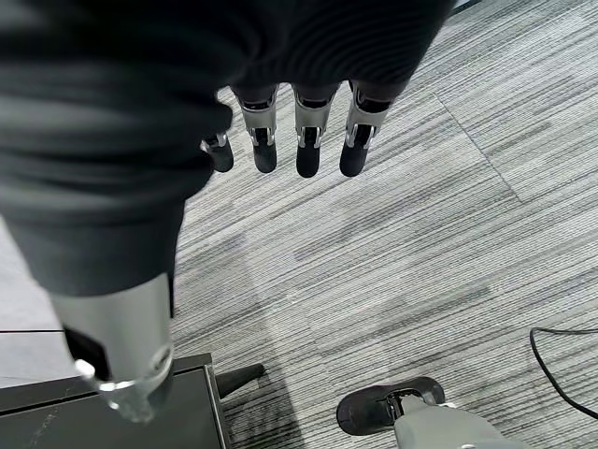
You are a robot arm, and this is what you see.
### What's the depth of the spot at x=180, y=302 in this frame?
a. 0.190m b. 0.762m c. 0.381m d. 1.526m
b.

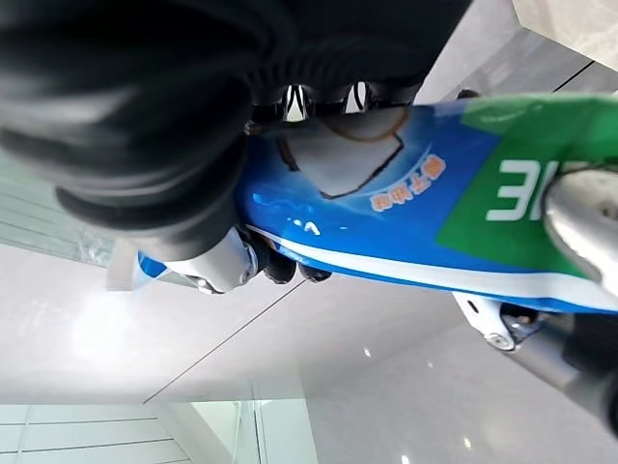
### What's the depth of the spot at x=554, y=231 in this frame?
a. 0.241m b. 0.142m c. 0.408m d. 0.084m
d.

